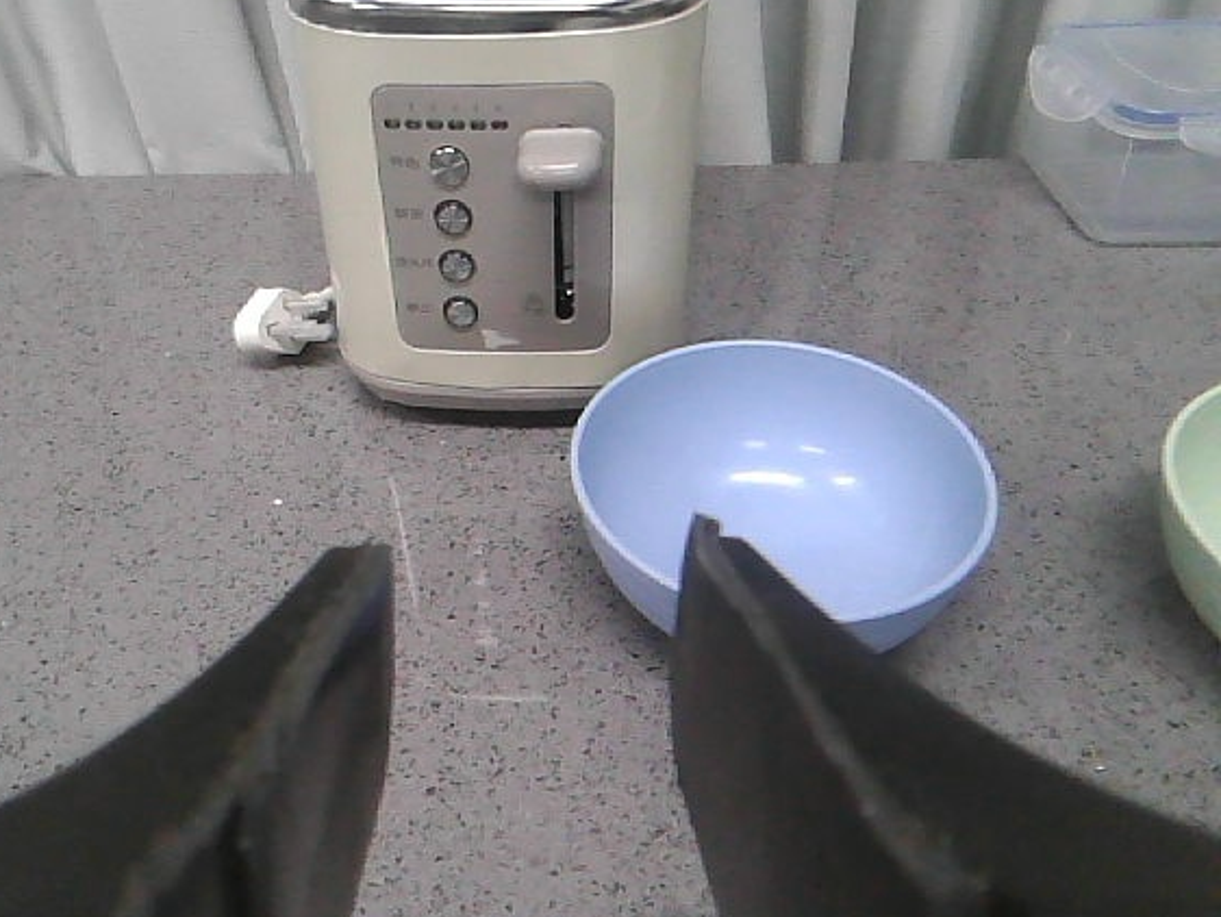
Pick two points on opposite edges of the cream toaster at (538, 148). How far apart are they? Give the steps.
Actual size ≈ 13.8 cm
Endpoints: (309, 148), (694, 148)
Size in pixels = 694 - 309 = 385 px
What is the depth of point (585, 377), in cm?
42.1
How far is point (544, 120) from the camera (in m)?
0.356
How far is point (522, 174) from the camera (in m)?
0.344
